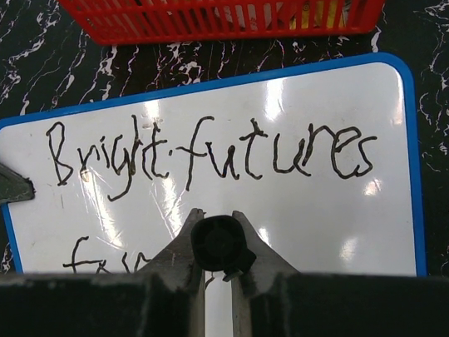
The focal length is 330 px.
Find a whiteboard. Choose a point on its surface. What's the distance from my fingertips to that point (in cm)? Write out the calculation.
Where the fingertips would meet: at (221, 221), depth ≈ 14.9 cm
Whiteboard: at (306, 148), depth ≈ 20.3 cm
Forward = object depth - fingertip depth = 20.3 - 14.9 = 5.4 cm
Right of the fingertips ≈ 5.2 cm
Down from the fingertips ≈ -3.8 cm
Distance = sqrt(forward^2 + right^2 + down^2) = sqrt(5.4^2 + 5.2^2 + (-3.8)^2) = 8.4 cm
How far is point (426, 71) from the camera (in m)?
0.348
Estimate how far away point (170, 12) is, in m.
0.404
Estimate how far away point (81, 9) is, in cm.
41.1
